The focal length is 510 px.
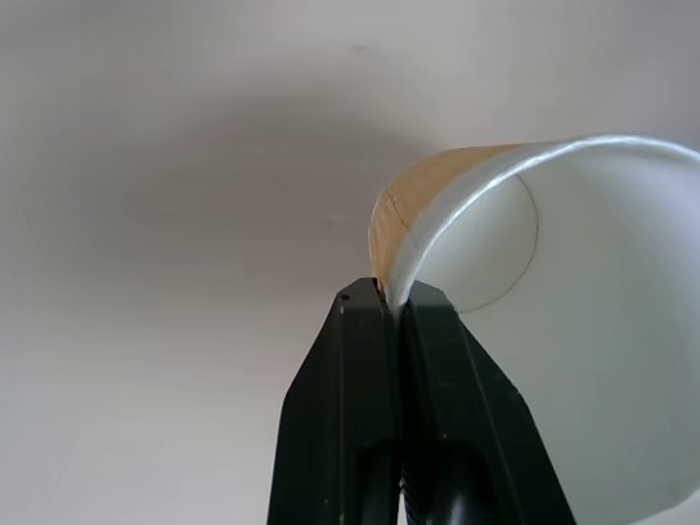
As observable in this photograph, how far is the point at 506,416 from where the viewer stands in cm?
6.4

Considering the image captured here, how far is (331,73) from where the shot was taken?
0.19 meters

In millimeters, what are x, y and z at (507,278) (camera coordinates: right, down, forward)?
(52, 5, 171)

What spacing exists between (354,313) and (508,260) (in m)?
0.11

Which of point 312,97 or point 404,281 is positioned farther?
point 312,97

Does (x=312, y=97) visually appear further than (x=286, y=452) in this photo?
Yes

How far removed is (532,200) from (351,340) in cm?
11.4

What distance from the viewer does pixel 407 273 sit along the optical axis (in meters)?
0.08

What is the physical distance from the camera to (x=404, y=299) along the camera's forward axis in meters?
0.08

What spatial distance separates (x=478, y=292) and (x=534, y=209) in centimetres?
3.3

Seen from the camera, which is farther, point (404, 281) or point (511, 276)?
point (511, 276)

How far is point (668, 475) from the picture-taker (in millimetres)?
96

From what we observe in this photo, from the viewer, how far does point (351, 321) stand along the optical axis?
0.07 metres

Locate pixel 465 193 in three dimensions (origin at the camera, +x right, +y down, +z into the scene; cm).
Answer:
(1.9, -1.2, 8.6)

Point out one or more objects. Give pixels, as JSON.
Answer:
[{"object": "held paper cup", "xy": [586, 317]}]

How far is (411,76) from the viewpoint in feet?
0.62

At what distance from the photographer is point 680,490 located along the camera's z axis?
9.3 centimetres

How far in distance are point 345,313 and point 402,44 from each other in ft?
0.47
